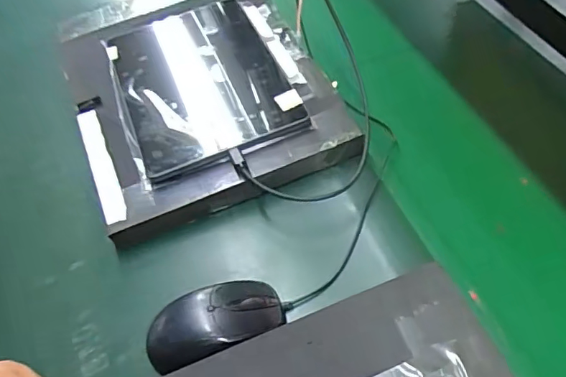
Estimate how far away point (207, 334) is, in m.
0.382
